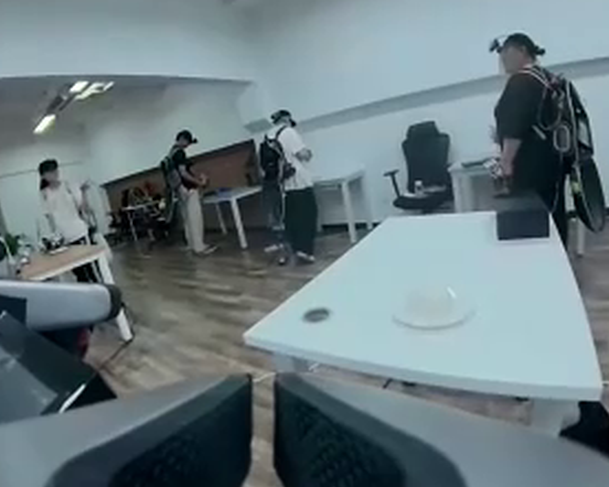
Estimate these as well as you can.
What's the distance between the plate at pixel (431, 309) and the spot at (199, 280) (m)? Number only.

2.99

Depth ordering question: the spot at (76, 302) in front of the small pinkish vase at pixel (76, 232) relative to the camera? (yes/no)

no small pinkish vase in view

